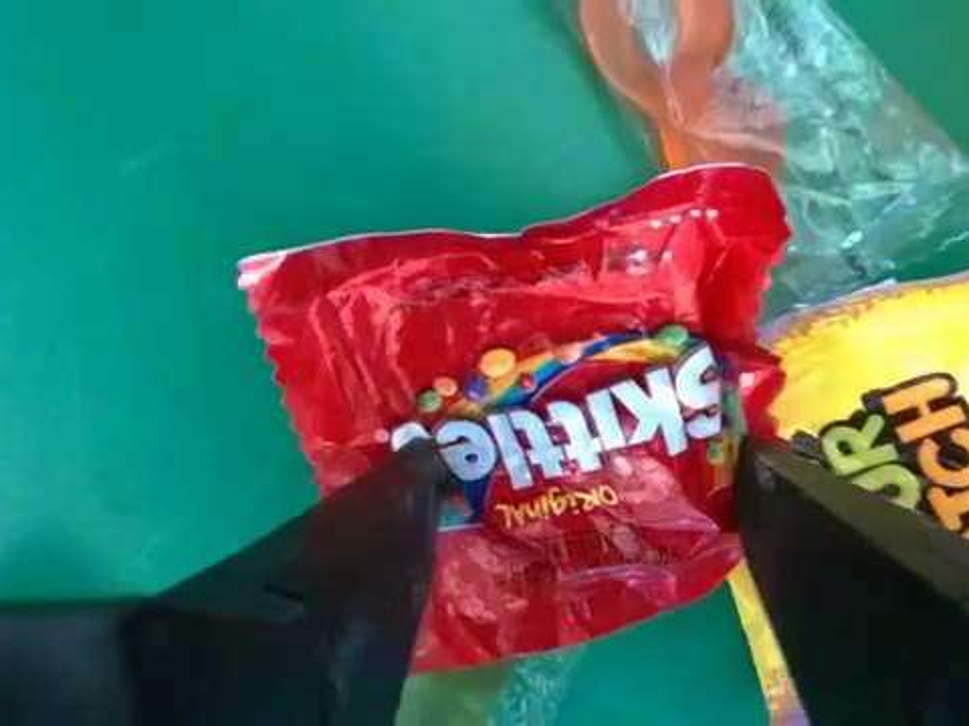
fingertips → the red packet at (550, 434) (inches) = 0.8
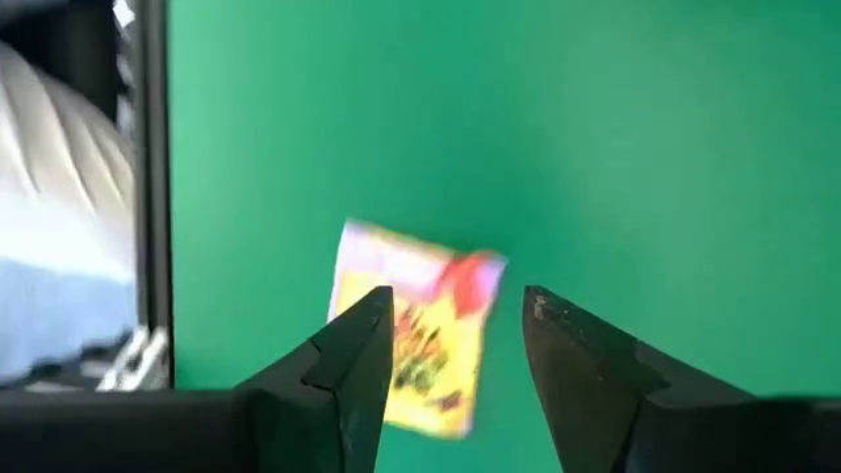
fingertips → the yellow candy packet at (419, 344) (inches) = 3.3
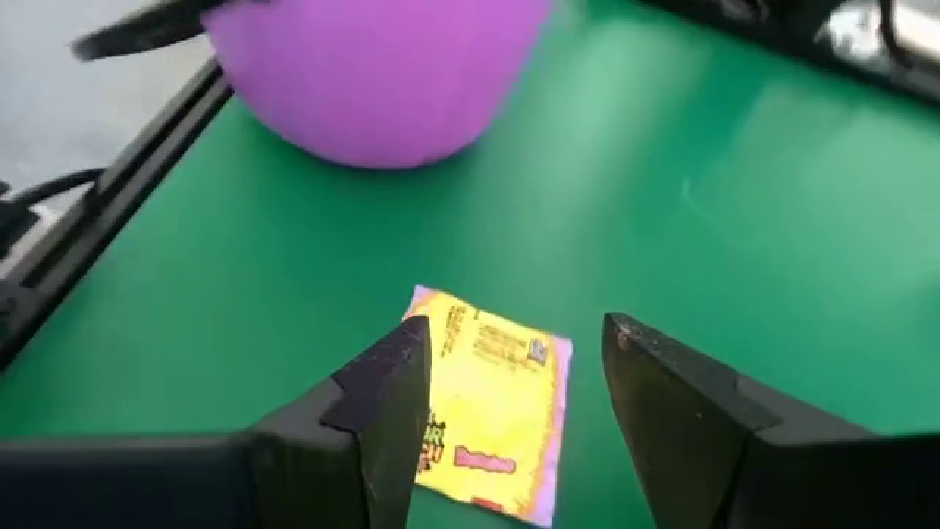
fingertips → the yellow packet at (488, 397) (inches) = 3.9
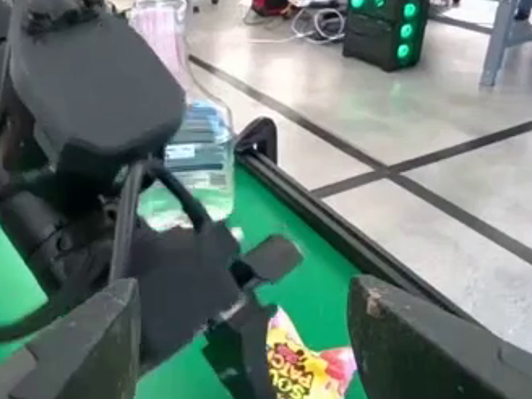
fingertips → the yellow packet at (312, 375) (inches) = 9.7
